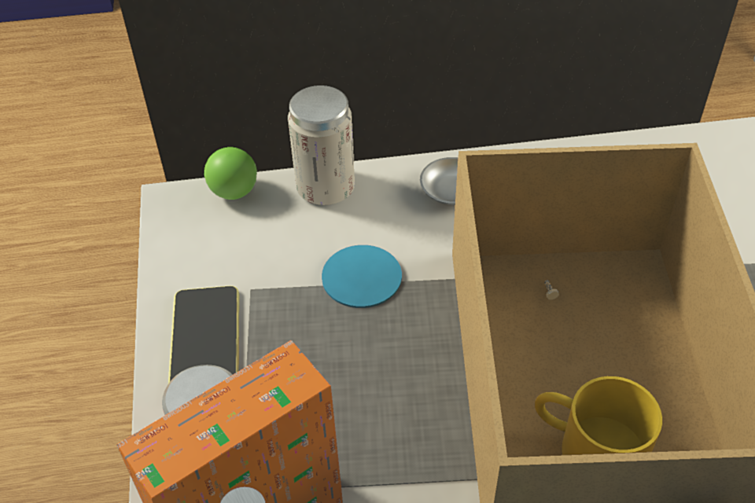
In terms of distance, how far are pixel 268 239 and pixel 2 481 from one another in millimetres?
855

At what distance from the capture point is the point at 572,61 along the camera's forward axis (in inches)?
58.12

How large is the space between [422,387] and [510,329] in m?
0.127

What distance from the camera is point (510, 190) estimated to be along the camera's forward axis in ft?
3.434

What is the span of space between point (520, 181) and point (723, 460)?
392mm

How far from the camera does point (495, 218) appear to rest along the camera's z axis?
42.55 inches

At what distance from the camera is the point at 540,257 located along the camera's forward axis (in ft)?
3.694

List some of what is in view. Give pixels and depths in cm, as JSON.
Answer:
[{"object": "ball", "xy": [230, 173], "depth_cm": 115.7}, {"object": "jar", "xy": [322, 145], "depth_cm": 111.1}]

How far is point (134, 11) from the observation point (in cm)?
129.9

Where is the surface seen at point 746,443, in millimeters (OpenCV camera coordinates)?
(352, 183, 885)

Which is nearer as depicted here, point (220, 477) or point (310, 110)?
point (220, 477)

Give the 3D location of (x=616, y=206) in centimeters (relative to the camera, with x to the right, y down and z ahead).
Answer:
(27.7, -5.2, 107.1)

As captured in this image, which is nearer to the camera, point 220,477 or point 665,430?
point 220,477

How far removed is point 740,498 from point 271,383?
0.423 meters

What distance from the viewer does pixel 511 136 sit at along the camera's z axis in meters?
1.578

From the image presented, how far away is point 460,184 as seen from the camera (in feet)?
3.283

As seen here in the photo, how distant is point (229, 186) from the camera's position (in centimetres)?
116.2

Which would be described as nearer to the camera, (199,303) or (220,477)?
(220,477)
